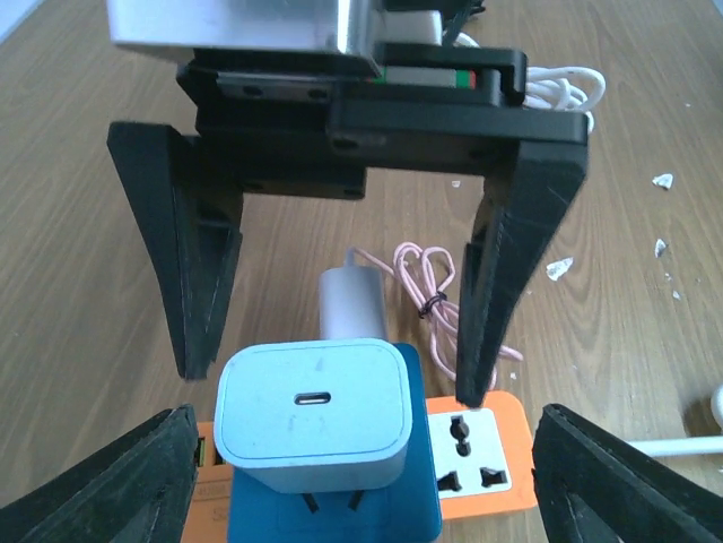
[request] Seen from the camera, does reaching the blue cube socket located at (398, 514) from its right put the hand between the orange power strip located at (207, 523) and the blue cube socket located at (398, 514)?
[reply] no
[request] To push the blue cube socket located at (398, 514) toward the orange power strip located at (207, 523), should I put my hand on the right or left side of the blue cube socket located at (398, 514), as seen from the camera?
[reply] right
